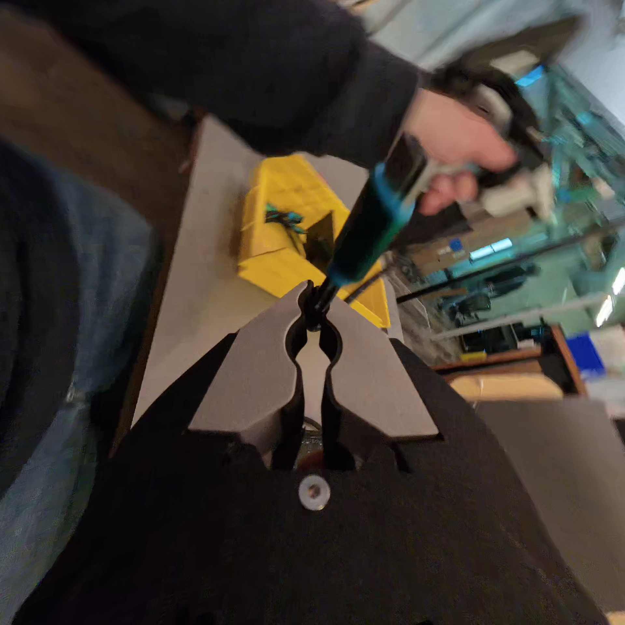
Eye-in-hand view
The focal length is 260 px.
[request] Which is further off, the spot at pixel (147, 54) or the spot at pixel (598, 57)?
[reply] The spot at pixel (598, 57) is farther.
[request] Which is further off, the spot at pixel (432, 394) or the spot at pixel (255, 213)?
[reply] The spot at pixel (255, 213) is farther.
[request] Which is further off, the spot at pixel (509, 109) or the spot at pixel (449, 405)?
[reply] The spot at pixel (509, 109) is farther.
